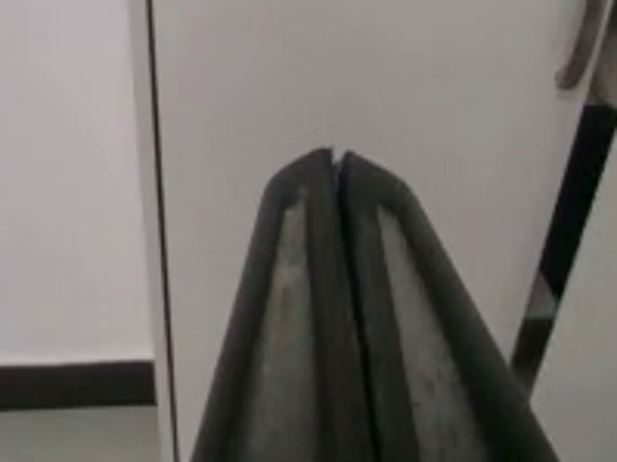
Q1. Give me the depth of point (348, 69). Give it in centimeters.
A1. 61.4 cm

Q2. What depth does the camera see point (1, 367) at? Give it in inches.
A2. 46.9 in

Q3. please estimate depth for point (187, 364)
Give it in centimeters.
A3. 76.4 cm

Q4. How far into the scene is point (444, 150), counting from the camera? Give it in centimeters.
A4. 66.9 cm

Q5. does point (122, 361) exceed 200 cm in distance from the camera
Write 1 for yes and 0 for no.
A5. 0

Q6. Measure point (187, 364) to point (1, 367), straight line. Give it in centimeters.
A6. 51.1 cm

